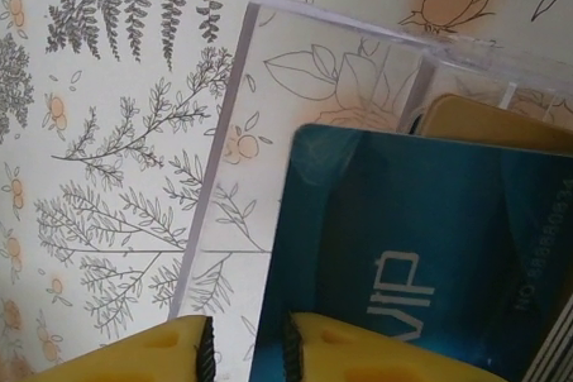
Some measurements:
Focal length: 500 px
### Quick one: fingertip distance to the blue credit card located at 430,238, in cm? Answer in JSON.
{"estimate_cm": 3.8}

